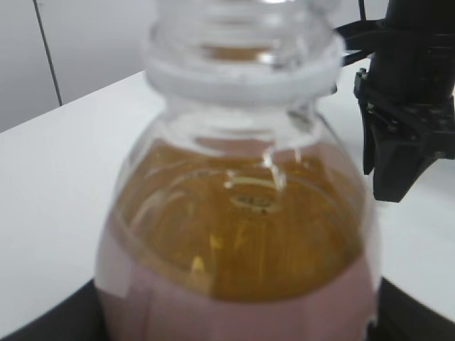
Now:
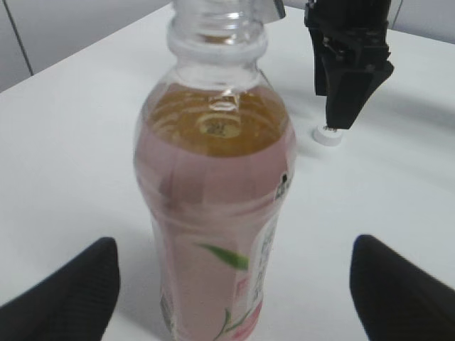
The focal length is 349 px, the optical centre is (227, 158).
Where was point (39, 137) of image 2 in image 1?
[57, 178]
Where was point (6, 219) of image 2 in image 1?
[2, 277]
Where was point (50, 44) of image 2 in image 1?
[85, 78]
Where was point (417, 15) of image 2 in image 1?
out of view
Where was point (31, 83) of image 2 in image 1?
[59, 118]
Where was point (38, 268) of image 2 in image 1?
out of view
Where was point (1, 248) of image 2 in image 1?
out of view
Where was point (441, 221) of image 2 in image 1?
out of view
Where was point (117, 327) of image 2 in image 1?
out of view
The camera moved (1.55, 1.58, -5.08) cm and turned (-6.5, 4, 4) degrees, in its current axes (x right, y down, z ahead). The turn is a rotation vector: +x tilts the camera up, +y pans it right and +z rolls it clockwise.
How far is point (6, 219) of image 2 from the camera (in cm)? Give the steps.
In image 1: (2, 277)
Lens distortion: small
With the camera's turn undone = (2, 277) rotated by (6.5, -4, -4) degrees = (-18, 255)
Parallax in y = 255 - 219 = 36 px
Pixels from centre = 255 - 158 = 97 px
Depth = (focal length * move down - pixels from centre * move ahead) / parallax = (349 * 1.58 - 97 * (-5.08)) / 36 = (551.42 - (-492.76)) / 36 = 1044.18 / 36 = 29.0 cm
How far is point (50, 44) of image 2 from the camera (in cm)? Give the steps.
In image 1: (85, 78)
Lens distortion: small
With the camera's turn undone = (85, 78) rotated by (6.5, -4, -4) degrees = (43, 43)
Parallax in x = 43 - 50 = -7 px, too small to triangulate
Depth by eye: about 53.5 cm
